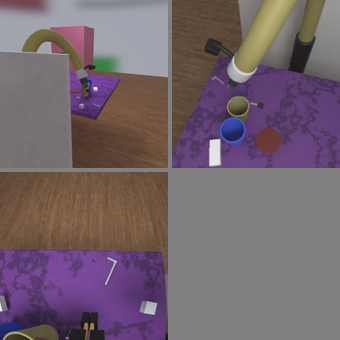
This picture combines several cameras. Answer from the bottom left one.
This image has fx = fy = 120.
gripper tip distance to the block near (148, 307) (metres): 0.118
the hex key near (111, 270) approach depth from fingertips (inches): 3.8
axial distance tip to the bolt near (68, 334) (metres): 0.039
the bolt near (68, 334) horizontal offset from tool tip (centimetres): left by 4.5
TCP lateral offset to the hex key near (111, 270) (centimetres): right by 3.5
